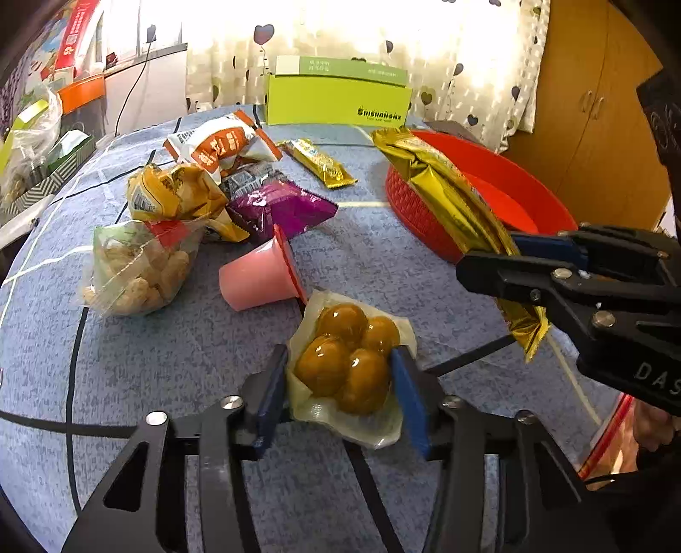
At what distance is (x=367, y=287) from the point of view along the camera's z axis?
0.167m

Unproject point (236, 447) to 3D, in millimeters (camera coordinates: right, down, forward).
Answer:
(-29, 47, 61)

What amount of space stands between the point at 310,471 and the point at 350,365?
53mm

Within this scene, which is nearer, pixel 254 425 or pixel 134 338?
pixel 254 425

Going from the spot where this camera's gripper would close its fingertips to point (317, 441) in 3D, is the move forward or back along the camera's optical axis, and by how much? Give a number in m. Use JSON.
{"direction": "back", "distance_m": 0.028}

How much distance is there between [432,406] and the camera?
0.074m

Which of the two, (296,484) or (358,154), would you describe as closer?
(296,484)

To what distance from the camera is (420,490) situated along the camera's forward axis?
8.9 centimetres

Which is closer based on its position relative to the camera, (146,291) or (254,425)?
(254,425)

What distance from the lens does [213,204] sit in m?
0.149

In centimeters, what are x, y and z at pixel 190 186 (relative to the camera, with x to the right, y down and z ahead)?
(-8.9, -6.0, 13.2)

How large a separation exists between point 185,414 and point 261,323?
66 millimetres

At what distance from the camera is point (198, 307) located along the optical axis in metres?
0.140

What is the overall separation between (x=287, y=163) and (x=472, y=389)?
0.918 ft

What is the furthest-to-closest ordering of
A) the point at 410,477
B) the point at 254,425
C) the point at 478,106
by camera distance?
1. the point at 478,106
2. the point at 410,477
3. the point at 254,425

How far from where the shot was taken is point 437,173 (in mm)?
103

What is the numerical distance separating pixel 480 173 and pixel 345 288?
0.288 meters

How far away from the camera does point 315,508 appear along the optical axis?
0.265ft

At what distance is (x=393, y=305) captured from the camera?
0.526ft

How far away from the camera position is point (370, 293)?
0.164 meters

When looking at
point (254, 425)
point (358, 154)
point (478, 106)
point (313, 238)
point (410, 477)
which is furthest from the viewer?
point (478, 106)

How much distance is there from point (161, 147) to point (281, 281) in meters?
0.381

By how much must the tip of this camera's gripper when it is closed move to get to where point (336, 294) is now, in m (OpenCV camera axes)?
(-0.001, -0.030, 0.017)

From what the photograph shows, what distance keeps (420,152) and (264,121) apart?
0.423 m

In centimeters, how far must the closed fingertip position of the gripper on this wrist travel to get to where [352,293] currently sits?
4.5

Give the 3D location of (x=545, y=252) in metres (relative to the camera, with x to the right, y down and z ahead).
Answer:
(0.098, -0.016, 0.095)

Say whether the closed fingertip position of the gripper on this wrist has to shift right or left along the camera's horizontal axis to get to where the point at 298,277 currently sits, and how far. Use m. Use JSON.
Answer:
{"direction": "left", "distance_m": 0.020}
